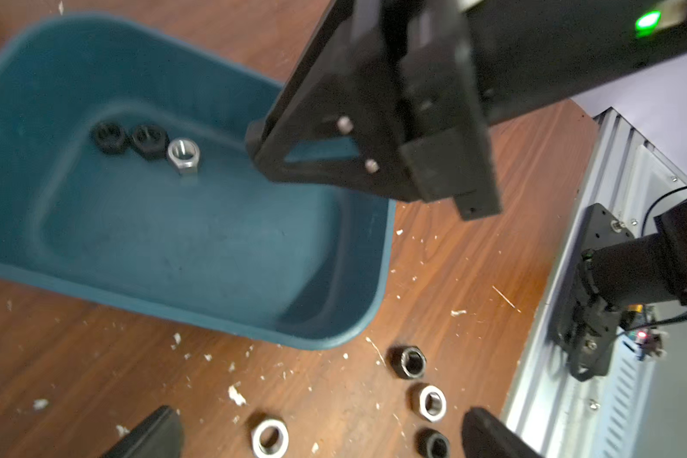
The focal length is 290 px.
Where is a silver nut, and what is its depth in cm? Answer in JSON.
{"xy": [183, 150], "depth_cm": 24.1}
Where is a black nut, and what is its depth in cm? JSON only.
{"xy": [150, 141], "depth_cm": 23.2}
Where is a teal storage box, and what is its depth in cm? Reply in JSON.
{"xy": [226, 251], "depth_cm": 23.3}
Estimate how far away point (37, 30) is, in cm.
17.3
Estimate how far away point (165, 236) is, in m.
0.22
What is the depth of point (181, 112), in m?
0.25
